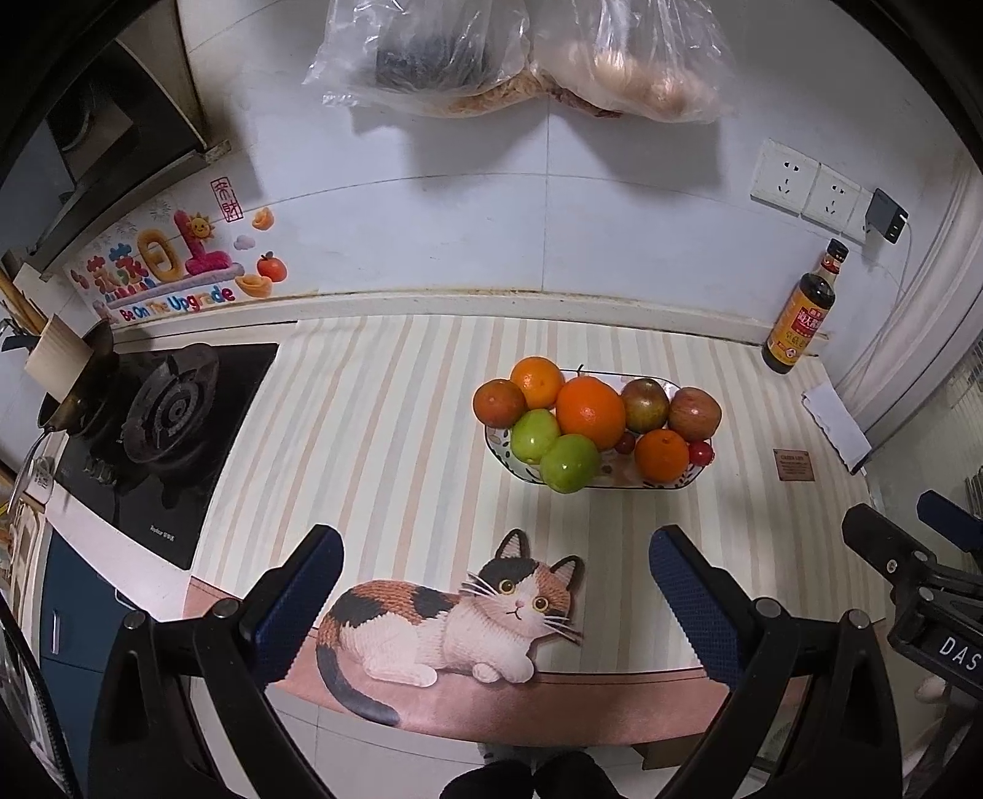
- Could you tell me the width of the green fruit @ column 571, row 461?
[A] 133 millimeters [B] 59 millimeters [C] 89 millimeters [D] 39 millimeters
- [B]
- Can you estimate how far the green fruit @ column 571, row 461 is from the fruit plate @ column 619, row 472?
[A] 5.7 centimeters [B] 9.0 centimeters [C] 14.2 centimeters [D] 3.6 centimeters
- [B]
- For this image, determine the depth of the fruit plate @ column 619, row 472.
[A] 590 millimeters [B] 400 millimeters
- [B]
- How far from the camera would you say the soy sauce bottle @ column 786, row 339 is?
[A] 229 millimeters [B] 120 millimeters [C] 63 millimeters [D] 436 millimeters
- [D]
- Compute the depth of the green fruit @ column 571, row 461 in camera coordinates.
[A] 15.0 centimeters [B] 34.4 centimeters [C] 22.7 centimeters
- [B]
